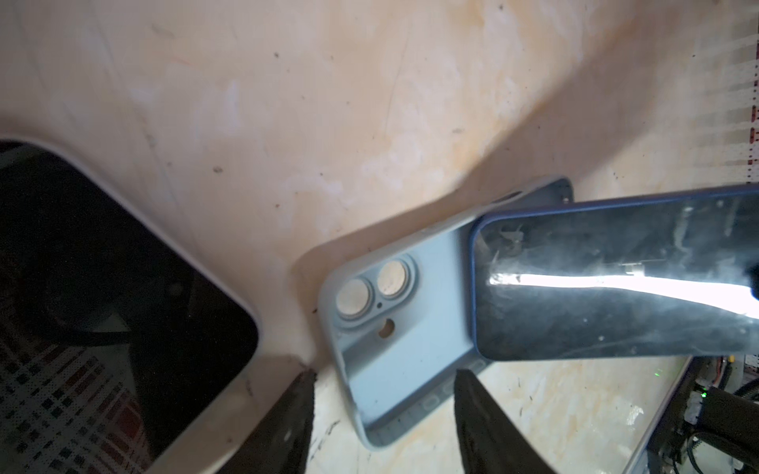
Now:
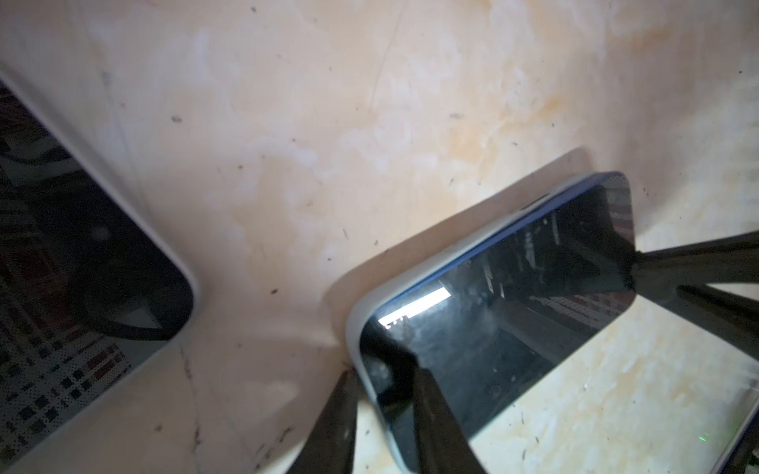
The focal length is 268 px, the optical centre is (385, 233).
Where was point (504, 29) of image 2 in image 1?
[496, 44]
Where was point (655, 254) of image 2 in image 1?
hidden
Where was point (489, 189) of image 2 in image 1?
[487, 193]
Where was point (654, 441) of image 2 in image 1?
[621, 383]
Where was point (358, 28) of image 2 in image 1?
[370, 60]
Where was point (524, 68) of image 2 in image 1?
[514, 78]
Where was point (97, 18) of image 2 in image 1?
[136, 84]
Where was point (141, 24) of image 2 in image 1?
[177, 84]
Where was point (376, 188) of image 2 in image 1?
[393, 207]
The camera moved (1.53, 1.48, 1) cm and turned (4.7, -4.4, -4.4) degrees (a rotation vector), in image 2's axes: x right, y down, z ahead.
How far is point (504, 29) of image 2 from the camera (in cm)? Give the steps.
Same point in image 1: (496, 44)
Lens distortion: small, but non-square pixels can throw off triangulation
Estimated depth ≈ 11.3 cm
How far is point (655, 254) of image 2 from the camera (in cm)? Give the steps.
Same point in image 1: hidden, so can't triangulate
Estimated depth ≈ 13.5 cm
